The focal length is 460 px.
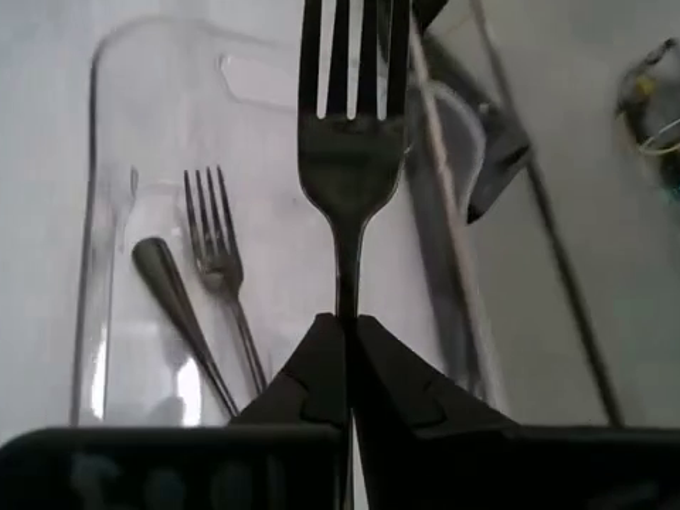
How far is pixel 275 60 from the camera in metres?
0.338

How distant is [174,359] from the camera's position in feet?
0.750

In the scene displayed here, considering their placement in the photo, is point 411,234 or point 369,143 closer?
point 369,143

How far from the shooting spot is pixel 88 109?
0.842ft

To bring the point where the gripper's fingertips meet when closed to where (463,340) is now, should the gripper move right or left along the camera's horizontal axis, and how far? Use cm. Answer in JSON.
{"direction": "right", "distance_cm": 8.0}

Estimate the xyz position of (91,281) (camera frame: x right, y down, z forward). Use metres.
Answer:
(-0.126, 0.013, 0.224)

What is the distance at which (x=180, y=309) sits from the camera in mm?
235

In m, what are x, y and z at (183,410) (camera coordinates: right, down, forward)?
(-0.078, 0.077, 0.222)

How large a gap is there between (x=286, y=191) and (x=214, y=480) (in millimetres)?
273

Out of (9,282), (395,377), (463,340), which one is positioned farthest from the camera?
(463,340)

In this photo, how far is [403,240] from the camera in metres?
0.329

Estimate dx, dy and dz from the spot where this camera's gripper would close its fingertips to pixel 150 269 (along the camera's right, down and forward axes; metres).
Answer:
(-0.101, -0.012, 0.126)

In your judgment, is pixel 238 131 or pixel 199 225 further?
pixel 238 131

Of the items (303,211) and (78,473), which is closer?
(78,473)

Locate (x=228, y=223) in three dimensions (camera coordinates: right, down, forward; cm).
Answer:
(-6.5, -1.9, 26.7)

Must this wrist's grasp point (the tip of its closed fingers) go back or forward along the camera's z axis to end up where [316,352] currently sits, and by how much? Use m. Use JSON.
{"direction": "back", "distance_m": 0.026}

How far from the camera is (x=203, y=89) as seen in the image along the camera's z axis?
0.981 feet

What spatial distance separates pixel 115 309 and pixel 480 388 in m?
0.229

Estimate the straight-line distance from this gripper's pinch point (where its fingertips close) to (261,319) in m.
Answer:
0.157

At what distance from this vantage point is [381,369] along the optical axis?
7.8cm

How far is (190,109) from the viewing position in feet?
0.947

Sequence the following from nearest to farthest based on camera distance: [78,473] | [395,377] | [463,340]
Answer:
[78,473]
[395,377]
[463,340]

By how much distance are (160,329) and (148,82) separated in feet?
0.519

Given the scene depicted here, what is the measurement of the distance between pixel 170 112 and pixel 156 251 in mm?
96

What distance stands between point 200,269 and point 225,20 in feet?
0.650

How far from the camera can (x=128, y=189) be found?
250 millimetres
